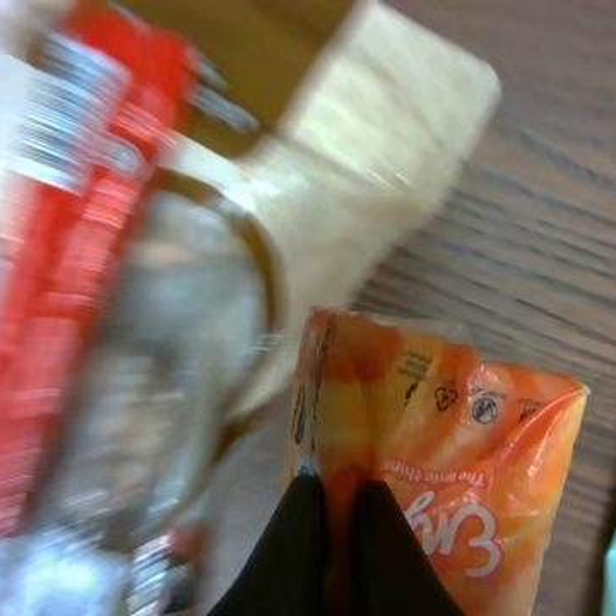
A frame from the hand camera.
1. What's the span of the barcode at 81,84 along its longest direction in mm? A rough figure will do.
33
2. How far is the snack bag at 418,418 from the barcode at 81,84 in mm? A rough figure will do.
107
